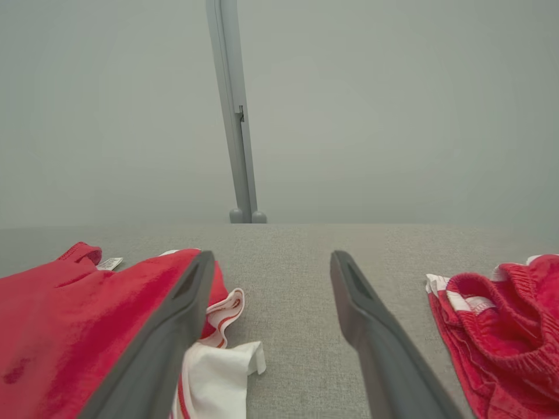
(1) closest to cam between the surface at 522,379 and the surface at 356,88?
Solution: the surface at 522,379
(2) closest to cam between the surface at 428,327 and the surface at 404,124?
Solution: the surface at 428,327
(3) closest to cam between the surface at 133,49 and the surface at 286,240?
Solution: the surface at 286,240
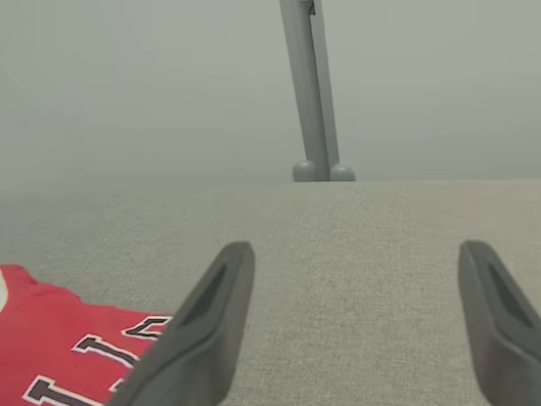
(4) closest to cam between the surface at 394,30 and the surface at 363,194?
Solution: the surface at 363,194
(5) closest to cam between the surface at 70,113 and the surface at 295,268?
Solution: the surface at 295,268
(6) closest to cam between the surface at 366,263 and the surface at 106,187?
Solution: the surface at 366,263
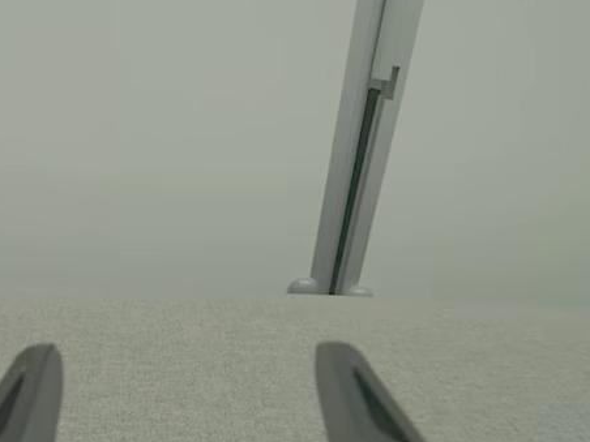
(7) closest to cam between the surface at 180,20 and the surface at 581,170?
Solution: the surface at 180,20
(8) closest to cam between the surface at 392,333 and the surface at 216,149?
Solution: the surface at 392,333
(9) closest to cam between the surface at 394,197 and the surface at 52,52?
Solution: the surface at 52,52
